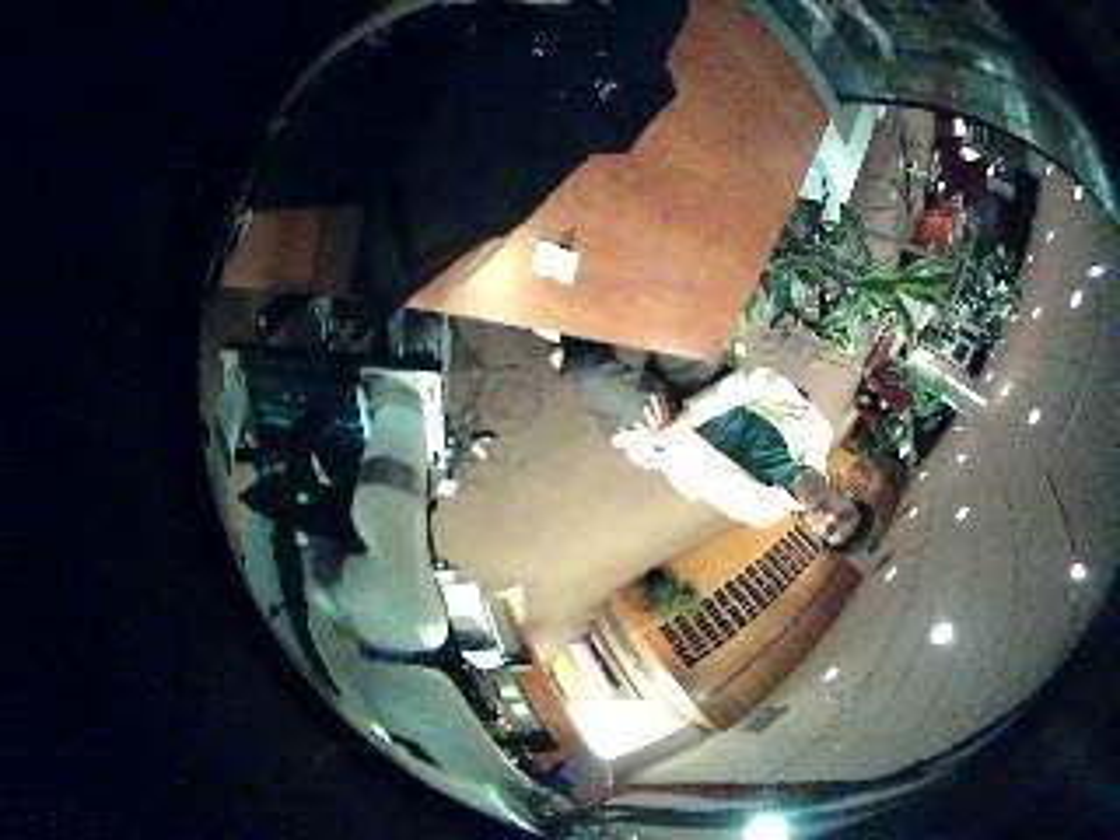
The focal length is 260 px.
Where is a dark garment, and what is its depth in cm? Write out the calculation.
Location: (740, 432)
Edges: (737, 465), (769, 423)
Size in pixels = sqrt((769 - 737)**2 + (465 - 423)**2) = 53 px
Physical size ~ 17.5 cm
Depth = focal length * physical size / size in pixels = 260 * 17.5 / 53 = 85.8 cm
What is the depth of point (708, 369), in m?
0.833
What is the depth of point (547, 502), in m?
1.559
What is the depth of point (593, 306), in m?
0.334
